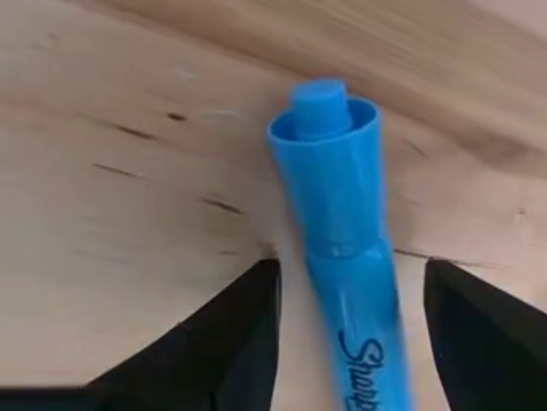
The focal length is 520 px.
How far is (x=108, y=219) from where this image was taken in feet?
0.316

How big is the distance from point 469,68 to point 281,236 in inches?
1.89

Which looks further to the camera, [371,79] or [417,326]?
[417,326]

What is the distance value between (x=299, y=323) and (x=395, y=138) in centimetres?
4.6

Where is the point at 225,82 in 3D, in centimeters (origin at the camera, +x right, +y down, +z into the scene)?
(-0.8, -2.1, 8.8)

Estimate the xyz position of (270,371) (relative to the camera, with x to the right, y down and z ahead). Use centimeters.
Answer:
(0.0, 3.0, 9.3)

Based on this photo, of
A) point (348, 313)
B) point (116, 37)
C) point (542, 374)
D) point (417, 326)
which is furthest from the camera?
point (417, 326)

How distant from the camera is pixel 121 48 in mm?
83

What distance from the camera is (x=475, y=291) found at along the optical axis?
8.6 cm

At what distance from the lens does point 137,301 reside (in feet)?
0.348

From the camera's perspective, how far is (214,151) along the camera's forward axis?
0.307ft

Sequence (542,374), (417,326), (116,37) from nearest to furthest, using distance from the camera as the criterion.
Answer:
1. (542,374)
2. (116,37)
3. (417,326)

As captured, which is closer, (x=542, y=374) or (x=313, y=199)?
(x=542, y=374)

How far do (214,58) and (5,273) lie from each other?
55mm

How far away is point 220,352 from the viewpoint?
0.222 ft

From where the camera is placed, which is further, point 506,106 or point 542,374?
point 506,106

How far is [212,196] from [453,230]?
53mm

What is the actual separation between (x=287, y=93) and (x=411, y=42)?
24 mm

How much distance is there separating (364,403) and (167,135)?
7.1 centimetres

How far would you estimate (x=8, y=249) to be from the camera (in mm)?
96

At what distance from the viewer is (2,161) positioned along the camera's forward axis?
8.8cm

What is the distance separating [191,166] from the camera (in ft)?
0.309

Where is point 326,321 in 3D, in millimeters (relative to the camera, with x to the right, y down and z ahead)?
(11, 24, 107)
